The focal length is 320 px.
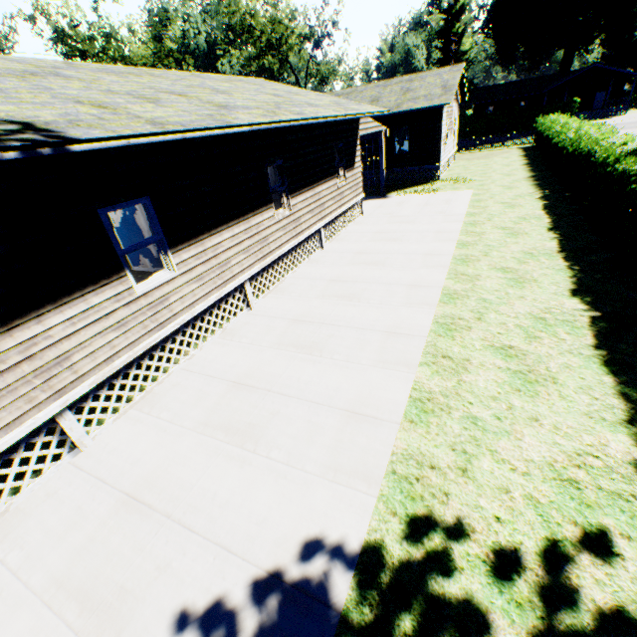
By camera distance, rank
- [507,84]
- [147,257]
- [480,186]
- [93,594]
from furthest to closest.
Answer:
1. [507,84]
2. [480,186]
3. [147,257]
4. [93,594]

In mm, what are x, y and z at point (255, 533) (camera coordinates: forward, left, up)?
(3969, 788, -2685)

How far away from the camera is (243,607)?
3357mm

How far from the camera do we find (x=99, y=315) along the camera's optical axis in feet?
18.0

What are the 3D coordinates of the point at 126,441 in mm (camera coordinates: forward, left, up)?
(5574, 3353, -2151)

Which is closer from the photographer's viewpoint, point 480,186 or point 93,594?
point 93,594

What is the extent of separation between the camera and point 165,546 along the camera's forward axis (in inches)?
157

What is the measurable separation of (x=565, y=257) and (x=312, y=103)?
9.74 metres

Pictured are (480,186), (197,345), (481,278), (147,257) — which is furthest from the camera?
(480,186)

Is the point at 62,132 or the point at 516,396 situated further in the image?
the point at 516,396

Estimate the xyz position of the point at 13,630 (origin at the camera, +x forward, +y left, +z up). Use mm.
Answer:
(3465, 3319, -3394)

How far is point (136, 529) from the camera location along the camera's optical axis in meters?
4.23

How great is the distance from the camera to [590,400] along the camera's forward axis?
16.3 feet

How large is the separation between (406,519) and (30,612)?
441cm

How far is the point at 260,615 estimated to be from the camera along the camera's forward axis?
328cm

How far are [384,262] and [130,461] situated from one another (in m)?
8.92

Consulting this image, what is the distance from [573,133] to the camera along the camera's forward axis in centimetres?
1683

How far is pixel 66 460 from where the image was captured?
17.5ft

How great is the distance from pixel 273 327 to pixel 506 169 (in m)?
22.8

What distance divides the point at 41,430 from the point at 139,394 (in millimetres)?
1638

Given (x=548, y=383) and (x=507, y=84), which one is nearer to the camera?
(x=548, y=383)

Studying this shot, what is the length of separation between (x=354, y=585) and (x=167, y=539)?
2.40m

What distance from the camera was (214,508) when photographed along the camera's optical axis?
4324mm
